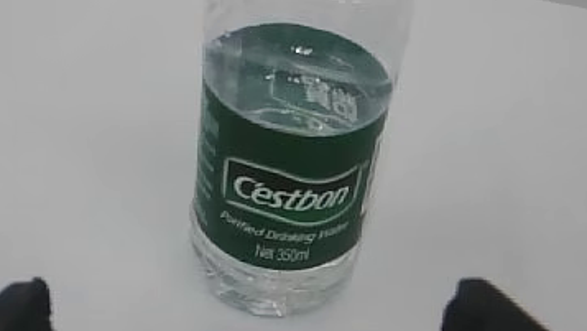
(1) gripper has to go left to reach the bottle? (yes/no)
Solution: no
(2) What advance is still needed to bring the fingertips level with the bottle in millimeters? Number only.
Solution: 108
